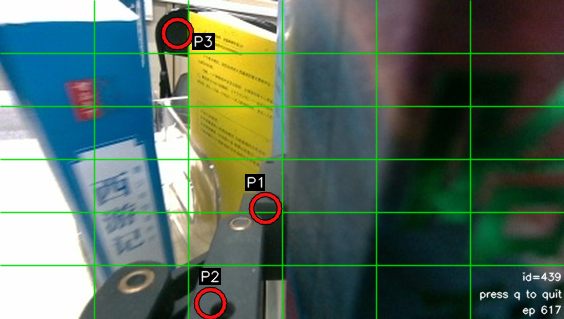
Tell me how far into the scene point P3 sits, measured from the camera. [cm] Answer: 91.5 centimetres
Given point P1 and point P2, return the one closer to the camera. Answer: point P2
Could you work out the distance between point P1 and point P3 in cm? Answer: 98.1 centimetres
